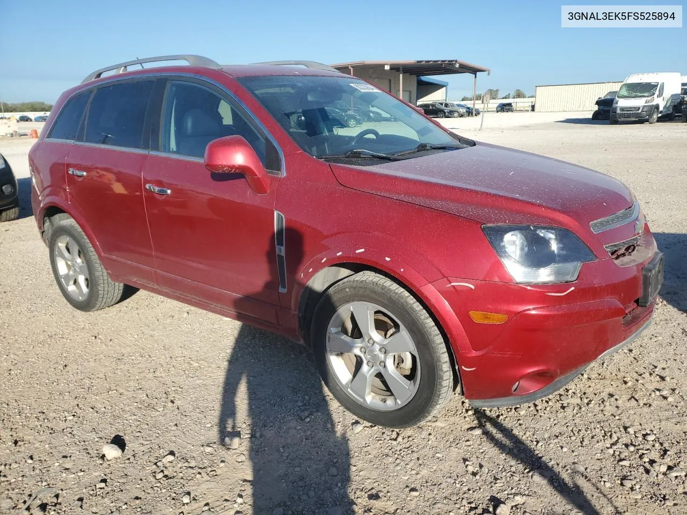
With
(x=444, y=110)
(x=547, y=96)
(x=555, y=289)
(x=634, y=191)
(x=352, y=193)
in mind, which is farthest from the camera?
(x=547, y=96)

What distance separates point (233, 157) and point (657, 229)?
516cm

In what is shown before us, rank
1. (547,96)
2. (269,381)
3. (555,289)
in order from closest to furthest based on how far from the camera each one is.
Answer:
1. (555,289)
2. (269,381)
3. (547,96)

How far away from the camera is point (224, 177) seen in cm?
313

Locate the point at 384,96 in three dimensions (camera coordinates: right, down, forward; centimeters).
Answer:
(31, -123, 410)

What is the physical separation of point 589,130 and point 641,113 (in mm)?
3822

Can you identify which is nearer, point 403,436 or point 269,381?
point 403,436

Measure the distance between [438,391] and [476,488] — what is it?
0.44 m

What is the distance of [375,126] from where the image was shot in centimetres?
357

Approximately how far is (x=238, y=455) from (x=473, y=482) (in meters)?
1.12

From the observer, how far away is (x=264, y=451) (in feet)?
8.62

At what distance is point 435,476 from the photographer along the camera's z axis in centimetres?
244

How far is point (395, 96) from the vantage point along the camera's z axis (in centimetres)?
425

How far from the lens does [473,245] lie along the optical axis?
7.56ft

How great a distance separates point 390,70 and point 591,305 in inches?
1305

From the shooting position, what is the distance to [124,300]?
16.0 feet

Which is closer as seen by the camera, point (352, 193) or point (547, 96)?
point (352, 193)

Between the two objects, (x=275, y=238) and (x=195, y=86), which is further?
(x=195, y=86)

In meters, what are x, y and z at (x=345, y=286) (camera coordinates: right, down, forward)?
(0.01, 0.14, 2.69)

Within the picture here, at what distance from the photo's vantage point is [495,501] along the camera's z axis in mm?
2260

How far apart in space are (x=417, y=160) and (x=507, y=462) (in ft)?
5.46

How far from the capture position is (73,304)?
4.58 metres

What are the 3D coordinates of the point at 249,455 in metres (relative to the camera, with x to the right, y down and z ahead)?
(-0.46, 0.97, 2.61)
